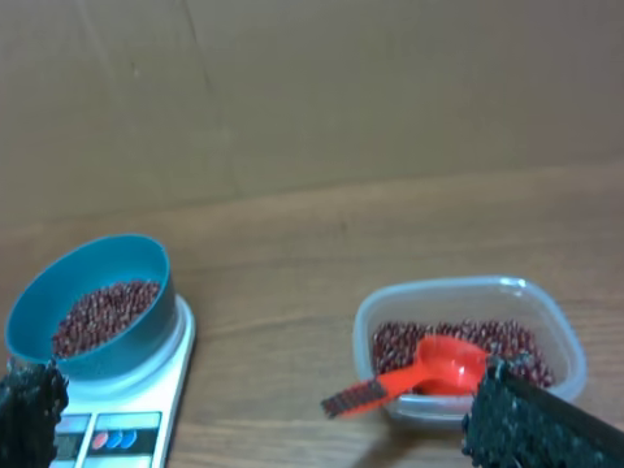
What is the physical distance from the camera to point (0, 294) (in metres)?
0.583

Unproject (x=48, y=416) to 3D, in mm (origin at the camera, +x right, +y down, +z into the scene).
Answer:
(-55, 38, 83)

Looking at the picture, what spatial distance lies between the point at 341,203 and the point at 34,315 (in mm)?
411

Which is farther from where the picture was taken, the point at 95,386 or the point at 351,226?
the point at 351,226

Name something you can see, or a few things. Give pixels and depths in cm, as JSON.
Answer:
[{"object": "tub", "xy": [367, 324], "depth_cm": 36.5}, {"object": "scoop", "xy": [432, 368], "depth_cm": 33.1}, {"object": "cardboard wall", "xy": [277, 90], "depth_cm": 56.9}]

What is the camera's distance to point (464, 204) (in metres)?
0.576

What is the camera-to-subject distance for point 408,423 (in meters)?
0.359

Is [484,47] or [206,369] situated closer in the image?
[206,369]

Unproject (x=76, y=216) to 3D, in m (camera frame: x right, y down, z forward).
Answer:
(-0.419, -0.031, 0.712)

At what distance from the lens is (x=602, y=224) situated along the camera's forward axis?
51.0 centimetres

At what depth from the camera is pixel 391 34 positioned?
0.523 m

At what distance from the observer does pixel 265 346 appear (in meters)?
0.444

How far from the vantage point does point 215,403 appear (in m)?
0.399

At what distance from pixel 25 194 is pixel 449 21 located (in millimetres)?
705

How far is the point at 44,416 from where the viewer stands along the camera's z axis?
8.1 cm

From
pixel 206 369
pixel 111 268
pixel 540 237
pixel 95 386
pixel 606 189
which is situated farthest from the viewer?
pixel 606 189

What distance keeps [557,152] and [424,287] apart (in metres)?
0.368

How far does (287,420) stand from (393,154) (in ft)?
1.304
